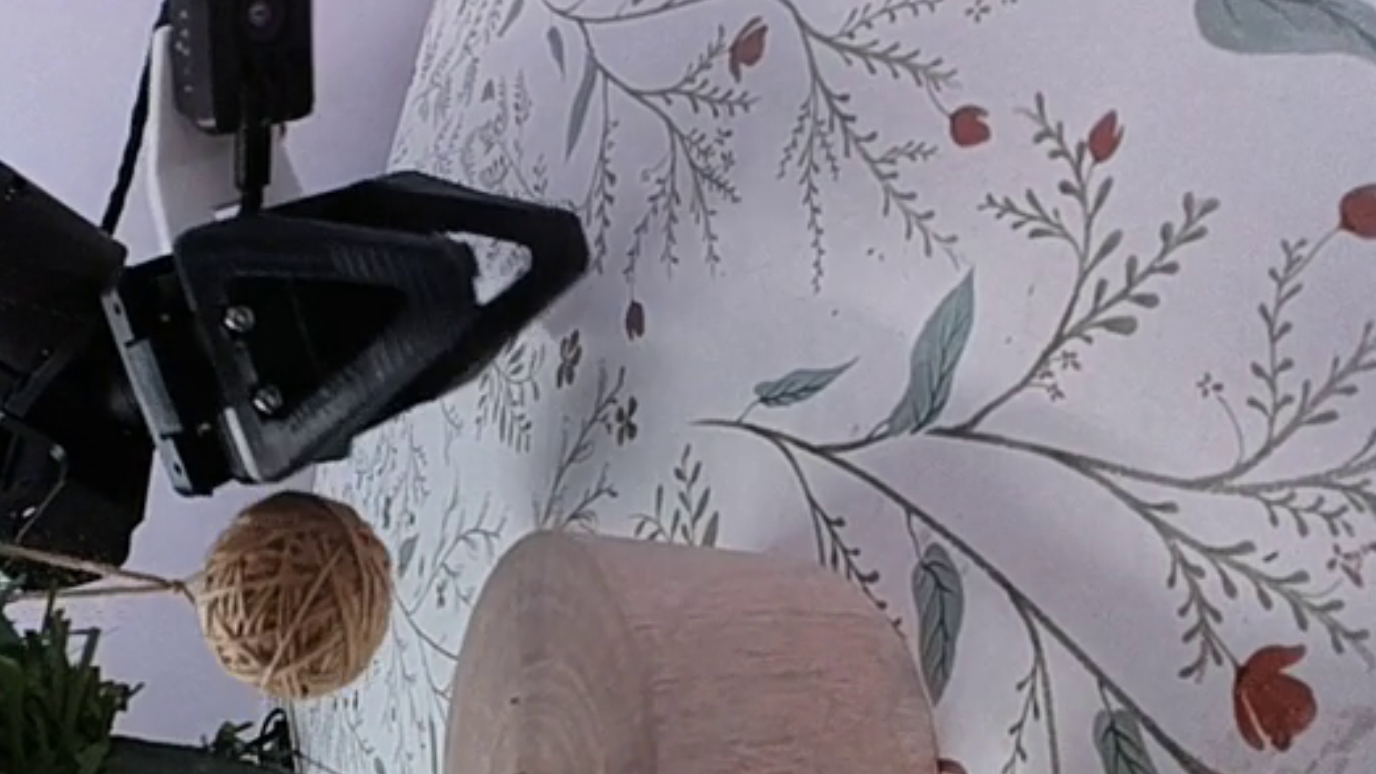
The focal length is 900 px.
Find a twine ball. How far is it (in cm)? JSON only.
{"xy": [298, 580], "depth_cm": 21.3}
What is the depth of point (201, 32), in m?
0.196
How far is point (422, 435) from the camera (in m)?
0.398
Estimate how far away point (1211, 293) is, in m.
0.086
